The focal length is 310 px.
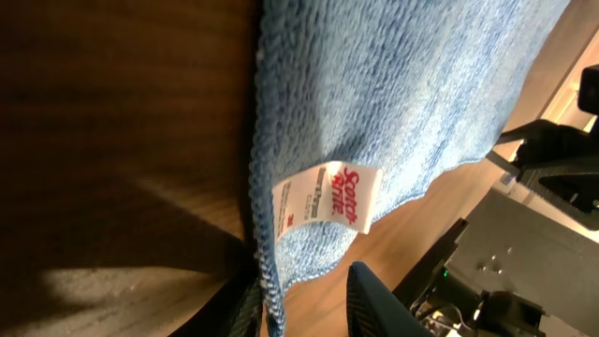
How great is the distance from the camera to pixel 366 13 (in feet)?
0.223

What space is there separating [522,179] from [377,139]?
0.221 m

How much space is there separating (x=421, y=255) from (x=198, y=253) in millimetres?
431

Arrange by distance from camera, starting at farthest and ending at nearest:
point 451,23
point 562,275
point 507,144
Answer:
point 562,275
point 507,144
point 451,23

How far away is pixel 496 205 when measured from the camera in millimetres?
3212

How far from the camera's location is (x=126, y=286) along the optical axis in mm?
62

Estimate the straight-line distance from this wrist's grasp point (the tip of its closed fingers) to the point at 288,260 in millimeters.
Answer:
11

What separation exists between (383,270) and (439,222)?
167mm

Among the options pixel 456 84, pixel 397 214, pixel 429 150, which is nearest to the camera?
pixel 456 84

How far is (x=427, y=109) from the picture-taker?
0.125m

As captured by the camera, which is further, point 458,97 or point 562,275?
point 562,275

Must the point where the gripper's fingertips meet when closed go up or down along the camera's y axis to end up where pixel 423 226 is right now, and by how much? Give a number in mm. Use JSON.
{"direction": "down", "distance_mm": 25}

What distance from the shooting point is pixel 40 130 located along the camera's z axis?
3.8 centimetres

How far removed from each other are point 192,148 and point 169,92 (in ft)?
0.039

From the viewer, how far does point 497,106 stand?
0.764ft

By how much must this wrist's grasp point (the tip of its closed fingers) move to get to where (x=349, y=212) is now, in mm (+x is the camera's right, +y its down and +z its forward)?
(16, -20, 4)

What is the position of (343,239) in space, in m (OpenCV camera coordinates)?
(0.018, 0.030, 0.131)

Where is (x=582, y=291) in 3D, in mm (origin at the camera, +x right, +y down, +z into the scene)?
(2392, 1043, 2571)

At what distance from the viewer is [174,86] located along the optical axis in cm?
4.7

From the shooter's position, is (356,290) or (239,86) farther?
(356,290)

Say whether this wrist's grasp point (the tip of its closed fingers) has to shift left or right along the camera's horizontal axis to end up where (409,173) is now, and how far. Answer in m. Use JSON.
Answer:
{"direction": "right", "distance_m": 0.054}

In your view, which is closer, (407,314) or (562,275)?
(407,314)

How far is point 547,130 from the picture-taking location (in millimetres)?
297

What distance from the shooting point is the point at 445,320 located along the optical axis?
463 mm

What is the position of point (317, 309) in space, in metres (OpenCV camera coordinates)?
(0.009, 0.082, 0.177)

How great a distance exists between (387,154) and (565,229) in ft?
12.758

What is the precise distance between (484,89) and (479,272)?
120.61 inches
